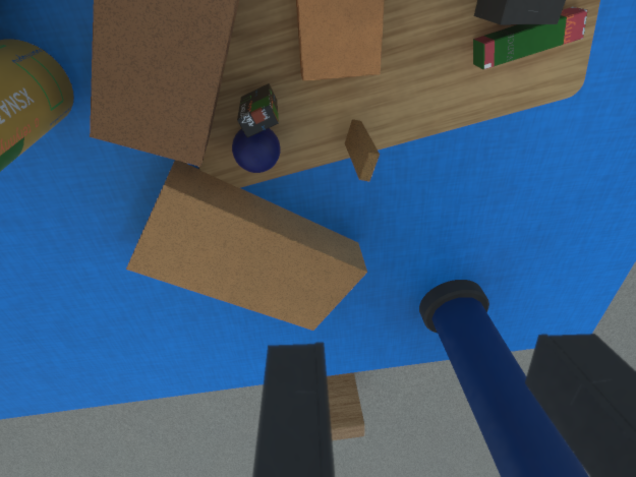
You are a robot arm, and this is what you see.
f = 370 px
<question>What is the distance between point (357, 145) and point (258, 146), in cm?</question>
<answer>8.4 cm</answer>
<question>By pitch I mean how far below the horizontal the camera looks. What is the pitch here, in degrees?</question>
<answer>51°</answer>
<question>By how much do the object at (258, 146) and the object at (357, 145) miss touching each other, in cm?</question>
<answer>6.3 cm</answer>
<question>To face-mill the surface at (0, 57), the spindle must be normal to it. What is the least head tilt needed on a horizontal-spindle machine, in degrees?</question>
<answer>0°</answer>
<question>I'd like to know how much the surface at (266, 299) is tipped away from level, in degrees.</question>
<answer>0°</answer>
